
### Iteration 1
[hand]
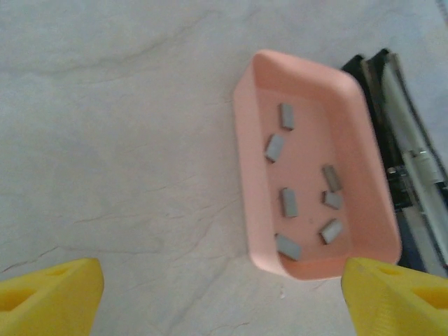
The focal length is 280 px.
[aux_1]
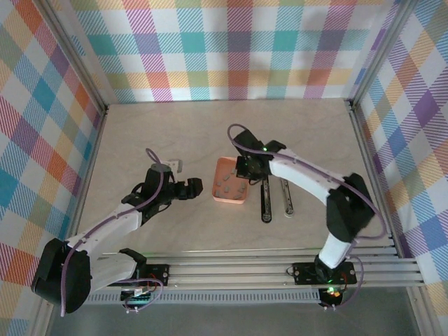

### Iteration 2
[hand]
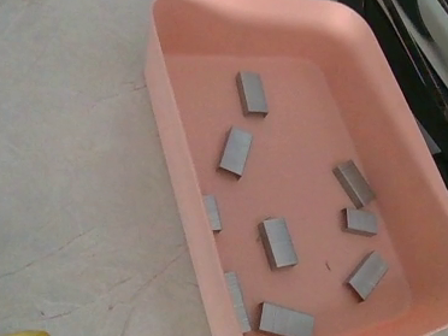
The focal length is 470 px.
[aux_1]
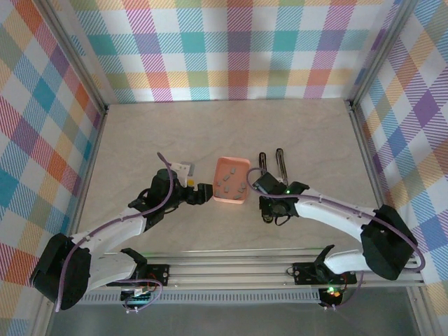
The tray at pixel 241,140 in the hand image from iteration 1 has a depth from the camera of 0.23 metres.
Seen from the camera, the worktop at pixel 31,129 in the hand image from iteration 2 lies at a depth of 0.22 metres.
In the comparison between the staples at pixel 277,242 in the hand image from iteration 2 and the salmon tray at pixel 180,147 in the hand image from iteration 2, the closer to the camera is the salmon tray.
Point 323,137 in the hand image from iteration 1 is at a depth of 0.29 metres.
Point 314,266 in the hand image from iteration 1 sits 0.23 metres from the camera.
